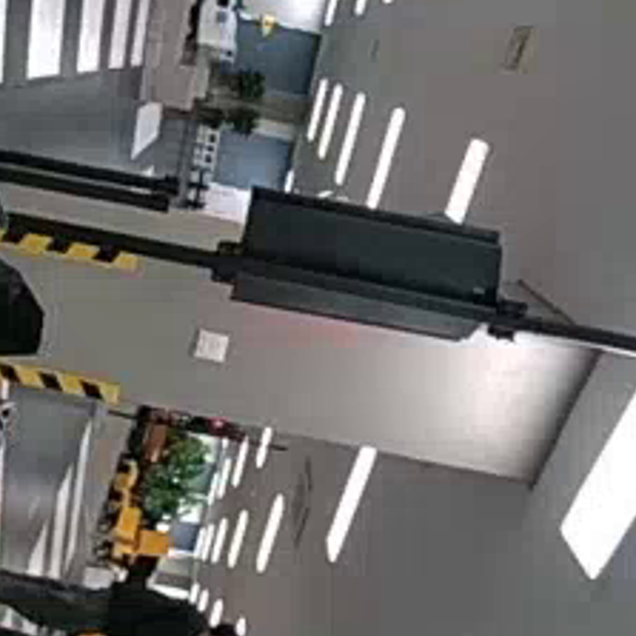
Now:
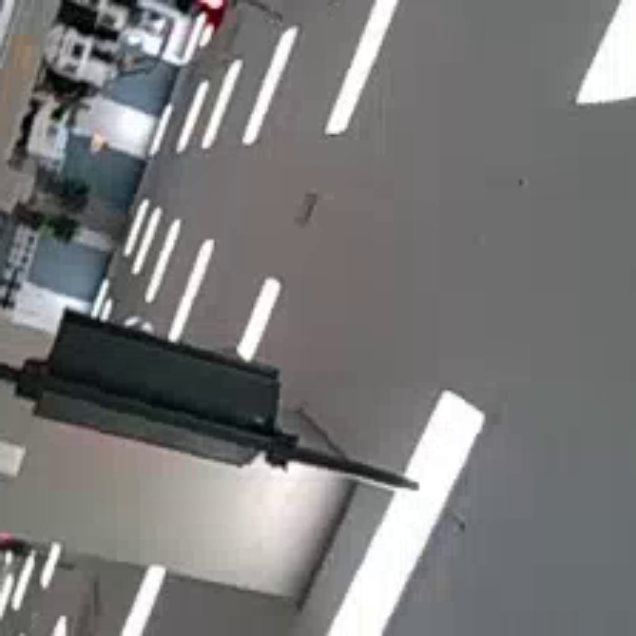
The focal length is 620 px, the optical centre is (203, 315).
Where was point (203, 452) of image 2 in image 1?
[415, 327]
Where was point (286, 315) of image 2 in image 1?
[499, 175]
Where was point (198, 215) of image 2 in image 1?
[384, 83]
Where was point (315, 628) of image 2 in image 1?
[550, 510]
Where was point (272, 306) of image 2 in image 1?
[479, 169]
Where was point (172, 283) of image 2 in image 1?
[362, 162]
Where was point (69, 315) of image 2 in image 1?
[259, 192]
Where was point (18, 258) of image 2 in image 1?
[202, 158]
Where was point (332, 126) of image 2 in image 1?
out of view
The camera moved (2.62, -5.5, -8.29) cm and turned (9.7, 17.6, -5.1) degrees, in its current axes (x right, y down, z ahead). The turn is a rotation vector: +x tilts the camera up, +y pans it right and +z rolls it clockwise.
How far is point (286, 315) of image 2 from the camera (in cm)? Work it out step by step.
Match in image 1: (499, 175)
Lens distortion: small
With the camera's turn undone = (499, 175) rotated by (-9.7, -17.6, 5.1) degrees = (291, 306)
Shift in y = 306 - 315 = -9 px, too small to triangulate
Depth: about 408.8 cm
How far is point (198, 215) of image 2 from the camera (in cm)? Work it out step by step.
Match in image 1: (384, 83)
Lens distortion: small
With the camera's turn undone = (384, 83) rotated by (-9.7, -17.6, 5.1) degrees = (199, 211)
Shift in y = 211 - 215 = -4 px, too small to triangulate
Depth: about 735.5 cm
